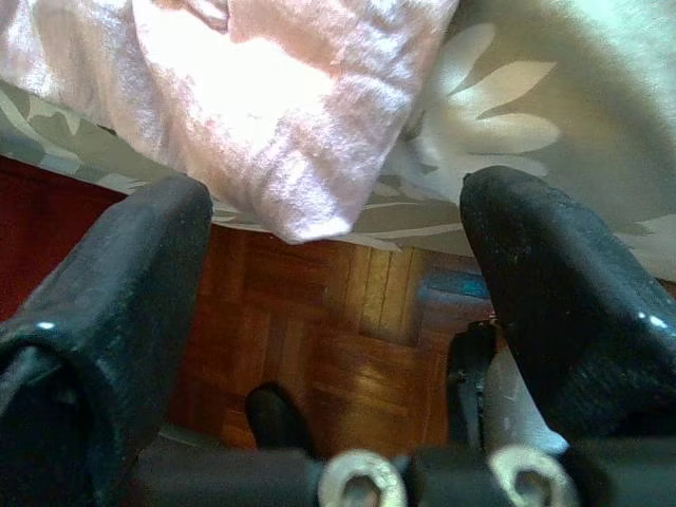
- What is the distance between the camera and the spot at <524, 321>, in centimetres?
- 7.3 centimetres
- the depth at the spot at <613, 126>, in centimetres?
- 8.6 centimetres
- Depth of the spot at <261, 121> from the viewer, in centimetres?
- 9.8 centimetres
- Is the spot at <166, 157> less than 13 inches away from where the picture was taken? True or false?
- true
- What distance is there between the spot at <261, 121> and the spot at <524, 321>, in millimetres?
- 70 millimetres
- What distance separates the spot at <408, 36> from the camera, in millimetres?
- 85 millimetres
